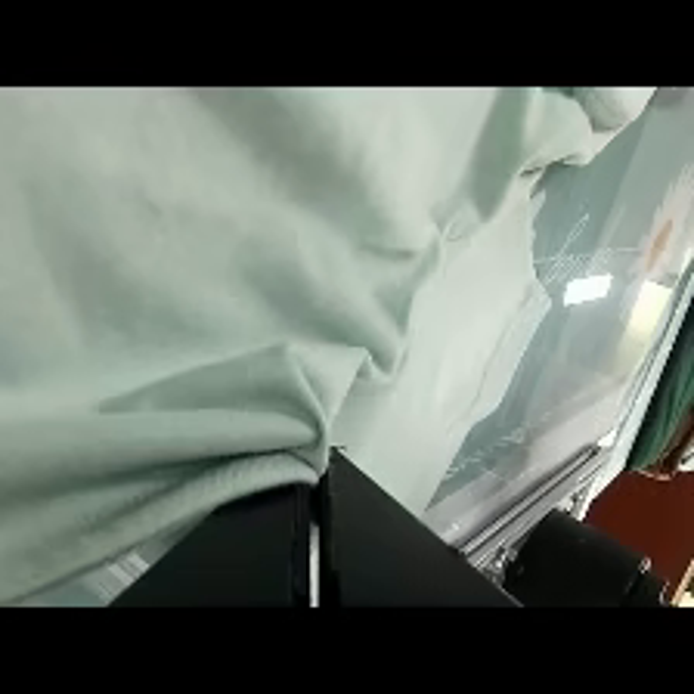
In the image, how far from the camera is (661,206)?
1.578 ft

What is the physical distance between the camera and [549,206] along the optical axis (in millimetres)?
329

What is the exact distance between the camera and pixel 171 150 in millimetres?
145

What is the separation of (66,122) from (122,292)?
0.035 metres

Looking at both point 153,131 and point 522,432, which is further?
point 522,432

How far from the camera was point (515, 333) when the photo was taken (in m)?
0.347

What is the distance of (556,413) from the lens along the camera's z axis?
0.489m

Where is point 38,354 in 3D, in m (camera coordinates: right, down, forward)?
(-0.053, -0.001, 0.139)

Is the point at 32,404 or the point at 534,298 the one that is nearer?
the point at 32,404

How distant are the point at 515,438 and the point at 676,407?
0.486 m

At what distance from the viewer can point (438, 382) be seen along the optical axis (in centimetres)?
30.1

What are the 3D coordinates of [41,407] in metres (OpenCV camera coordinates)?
(-0.052, 0.009, 0.138)

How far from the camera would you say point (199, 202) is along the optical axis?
0.511 feet

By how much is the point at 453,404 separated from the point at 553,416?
0.622 feet

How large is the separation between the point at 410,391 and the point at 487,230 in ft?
0.220

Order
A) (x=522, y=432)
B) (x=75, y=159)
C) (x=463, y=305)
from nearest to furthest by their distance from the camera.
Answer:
(x=75, y=159) < (x=463, y=305) < (x=522, y=432)

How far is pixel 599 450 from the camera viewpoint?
64.5 cm

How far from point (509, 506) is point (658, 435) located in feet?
1.423

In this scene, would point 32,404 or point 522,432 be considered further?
point 522,432

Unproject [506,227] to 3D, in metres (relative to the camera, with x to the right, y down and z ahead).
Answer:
(0.072, -0.052, 0.293)

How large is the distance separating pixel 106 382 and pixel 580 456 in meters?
0.527

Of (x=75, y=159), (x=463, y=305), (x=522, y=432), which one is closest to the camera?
(x=75, y=159)

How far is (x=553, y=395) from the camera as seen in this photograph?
46.5 cm
